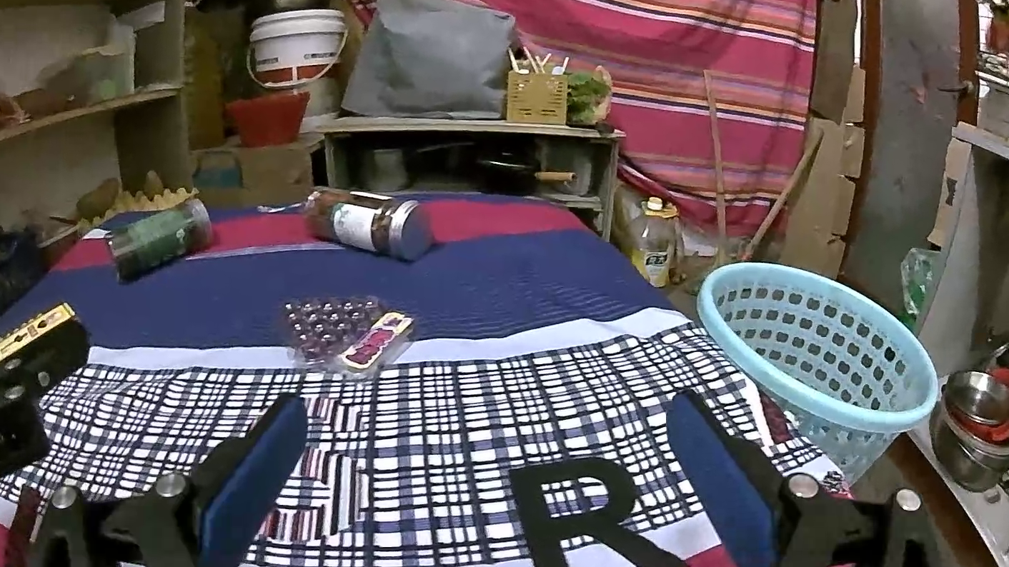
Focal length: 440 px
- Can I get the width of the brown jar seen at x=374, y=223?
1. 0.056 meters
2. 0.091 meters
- 1
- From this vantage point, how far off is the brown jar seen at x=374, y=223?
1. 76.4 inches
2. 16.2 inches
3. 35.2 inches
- 2
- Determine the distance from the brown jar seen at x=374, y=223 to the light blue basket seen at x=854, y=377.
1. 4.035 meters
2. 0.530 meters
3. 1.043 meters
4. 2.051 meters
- 2
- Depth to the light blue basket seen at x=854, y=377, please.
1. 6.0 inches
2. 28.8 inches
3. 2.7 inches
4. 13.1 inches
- 4
